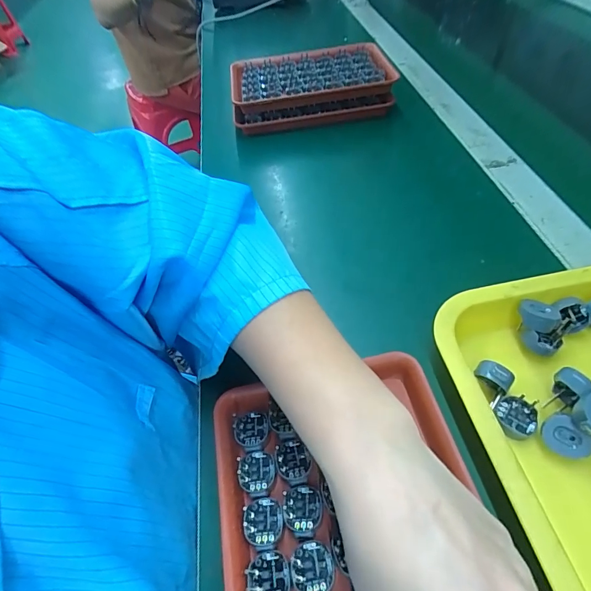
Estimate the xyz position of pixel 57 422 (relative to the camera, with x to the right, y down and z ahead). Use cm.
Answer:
(-10.7, 5.7, 17.3)

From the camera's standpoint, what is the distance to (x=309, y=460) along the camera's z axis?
26.3 centimetres

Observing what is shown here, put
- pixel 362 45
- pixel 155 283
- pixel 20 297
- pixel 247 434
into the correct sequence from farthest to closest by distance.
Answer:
pixel 362 45, pixel 247 434, pixel 155 283, pixel 20 297

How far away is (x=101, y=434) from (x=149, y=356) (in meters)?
0.066

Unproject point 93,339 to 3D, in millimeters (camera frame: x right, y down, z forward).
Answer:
(-112, 25, 212)

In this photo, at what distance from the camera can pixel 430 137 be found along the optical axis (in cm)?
54.5

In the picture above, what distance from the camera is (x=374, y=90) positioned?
1.805 feet

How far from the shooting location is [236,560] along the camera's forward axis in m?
0.230

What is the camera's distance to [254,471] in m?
0.264

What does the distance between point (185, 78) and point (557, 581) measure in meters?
1.495

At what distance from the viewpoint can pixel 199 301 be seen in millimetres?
223

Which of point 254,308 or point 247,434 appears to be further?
point 247,434

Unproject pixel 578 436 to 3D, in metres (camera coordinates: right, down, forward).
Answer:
(0.181, 0.090, 0.245)

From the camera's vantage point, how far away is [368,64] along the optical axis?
59.6 cm

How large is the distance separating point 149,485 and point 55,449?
0.202 feet

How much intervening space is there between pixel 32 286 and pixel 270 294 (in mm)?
114

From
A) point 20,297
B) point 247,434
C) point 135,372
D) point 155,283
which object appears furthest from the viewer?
point 247,434

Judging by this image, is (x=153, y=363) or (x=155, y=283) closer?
(x=155, y=283)

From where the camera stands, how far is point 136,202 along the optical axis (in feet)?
0.695

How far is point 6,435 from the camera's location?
153mm

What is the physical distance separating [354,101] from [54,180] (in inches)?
19.52

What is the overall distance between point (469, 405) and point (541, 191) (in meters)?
0.307

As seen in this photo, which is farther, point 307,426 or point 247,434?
point 247,434
